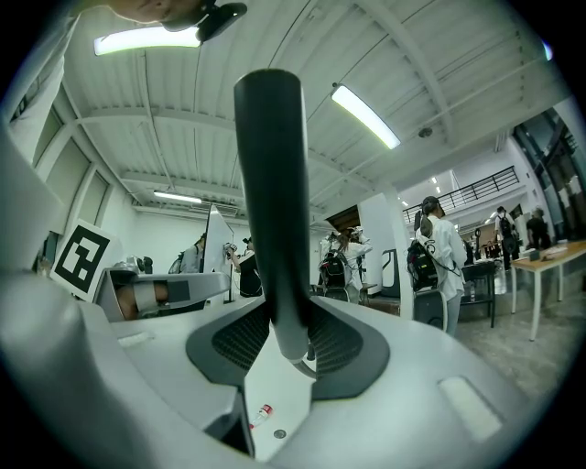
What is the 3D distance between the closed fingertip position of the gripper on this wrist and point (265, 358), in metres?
0.976

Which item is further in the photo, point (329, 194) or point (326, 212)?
point (326, 212)

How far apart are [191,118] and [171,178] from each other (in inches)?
69.25

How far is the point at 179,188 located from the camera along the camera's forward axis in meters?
2.653

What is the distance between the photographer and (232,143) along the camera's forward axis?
69.75 inches

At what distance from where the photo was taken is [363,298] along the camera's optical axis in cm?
266.4

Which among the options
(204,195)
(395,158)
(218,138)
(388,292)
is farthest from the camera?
(204,195)

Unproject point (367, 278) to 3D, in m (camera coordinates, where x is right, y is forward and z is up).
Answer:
(1.655, 2.732, -1.056)

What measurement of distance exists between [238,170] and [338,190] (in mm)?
2276

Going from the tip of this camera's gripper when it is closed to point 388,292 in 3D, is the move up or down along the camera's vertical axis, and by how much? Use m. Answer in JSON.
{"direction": "down", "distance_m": 1.276}

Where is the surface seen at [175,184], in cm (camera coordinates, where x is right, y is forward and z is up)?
(-246.0, 229.9, 97.8)

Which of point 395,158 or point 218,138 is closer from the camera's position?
point 218,138

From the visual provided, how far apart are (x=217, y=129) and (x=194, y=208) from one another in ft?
8.870

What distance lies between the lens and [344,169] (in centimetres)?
232.3

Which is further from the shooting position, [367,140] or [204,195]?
[204,195]

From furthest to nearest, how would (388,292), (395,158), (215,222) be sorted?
(388,292), (395,158), (215,222)

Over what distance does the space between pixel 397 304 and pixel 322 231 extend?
369.8cm

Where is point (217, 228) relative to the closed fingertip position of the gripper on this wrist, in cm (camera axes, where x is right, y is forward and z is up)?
(-84.3, 134.1, 8.2)

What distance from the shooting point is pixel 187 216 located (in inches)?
137.89

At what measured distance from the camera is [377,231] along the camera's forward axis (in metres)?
3.061

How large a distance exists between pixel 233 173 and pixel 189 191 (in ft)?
4.682

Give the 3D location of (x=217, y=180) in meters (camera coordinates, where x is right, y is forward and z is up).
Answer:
(-1.593, 2.623, 1.066)

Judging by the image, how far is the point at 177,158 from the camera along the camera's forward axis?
183.5 cm

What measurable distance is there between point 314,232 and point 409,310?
3.936 meters

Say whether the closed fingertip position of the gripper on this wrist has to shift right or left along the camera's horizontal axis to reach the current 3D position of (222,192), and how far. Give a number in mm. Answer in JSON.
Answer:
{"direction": "left", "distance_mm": 1548}

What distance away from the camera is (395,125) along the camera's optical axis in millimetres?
1365

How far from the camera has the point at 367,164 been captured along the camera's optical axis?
225.0 centimetres
